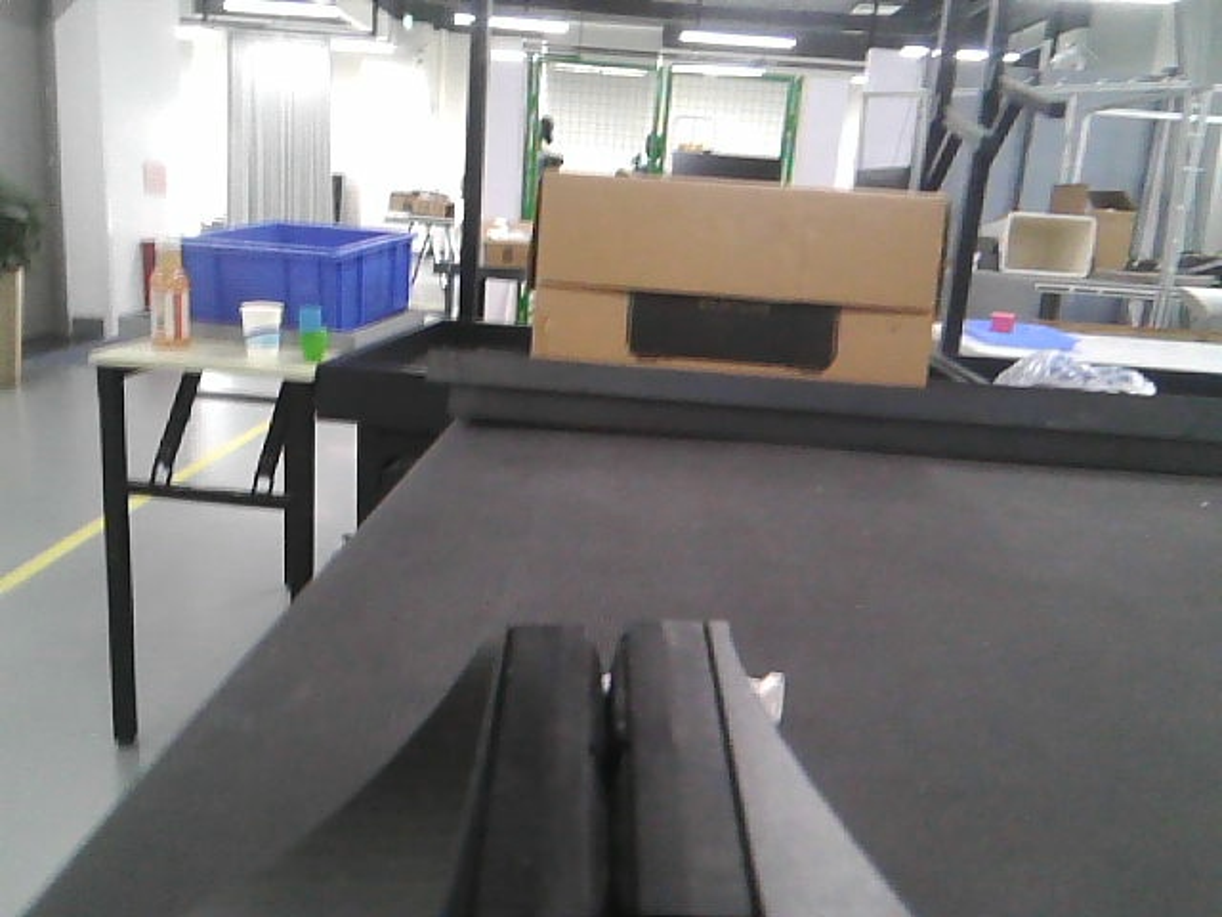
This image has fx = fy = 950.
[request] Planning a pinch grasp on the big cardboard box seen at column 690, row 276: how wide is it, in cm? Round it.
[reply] 22 cm.
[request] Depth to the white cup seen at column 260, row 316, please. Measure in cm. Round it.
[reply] 165 cm.
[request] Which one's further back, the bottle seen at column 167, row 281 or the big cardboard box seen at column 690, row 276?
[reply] The bottle.
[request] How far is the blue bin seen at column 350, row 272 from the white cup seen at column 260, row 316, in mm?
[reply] 194 mm.
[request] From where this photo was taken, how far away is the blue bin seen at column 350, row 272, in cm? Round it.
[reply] 176 cm.
